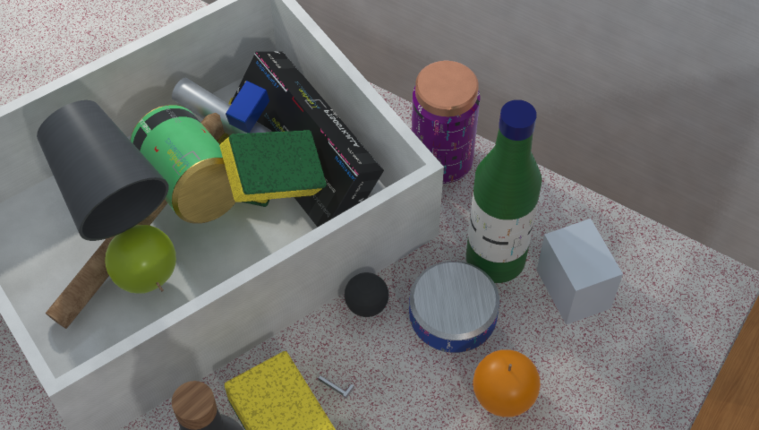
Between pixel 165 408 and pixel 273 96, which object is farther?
pixel 273 96

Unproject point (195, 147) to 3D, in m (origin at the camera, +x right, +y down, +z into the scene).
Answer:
(-0.173, -0.064, 1.074)

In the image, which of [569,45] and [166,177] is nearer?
[166,177]

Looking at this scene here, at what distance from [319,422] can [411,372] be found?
111mm

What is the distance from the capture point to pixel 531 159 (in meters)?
0.989

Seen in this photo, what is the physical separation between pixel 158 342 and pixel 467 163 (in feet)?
1.239

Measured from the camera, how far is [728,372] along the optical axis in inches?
77.63

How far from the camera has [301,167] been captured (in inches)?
42.77

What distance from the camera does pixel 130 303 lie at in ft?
3.634

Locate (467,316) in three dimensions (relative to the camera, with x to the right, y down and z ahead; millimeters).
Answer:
(82, 95, 1062)

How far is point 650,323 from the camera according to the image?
1.096 metres

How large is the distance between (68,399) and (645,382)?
0.520 m

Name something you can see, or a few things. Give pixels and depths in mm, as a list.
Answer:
- can [185, 162]: 1061 mm
- hex key [336, 388]: 1056 mm

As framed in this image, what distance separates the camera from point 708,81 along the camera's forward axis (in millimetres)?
1385

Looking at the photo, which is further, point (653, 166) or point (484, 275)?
point (653, 166)

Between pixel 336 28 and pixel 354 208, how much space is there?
761mm

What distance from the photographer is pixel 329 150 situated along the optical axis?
3.631 ft

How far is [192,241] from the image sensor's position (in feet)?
3.759
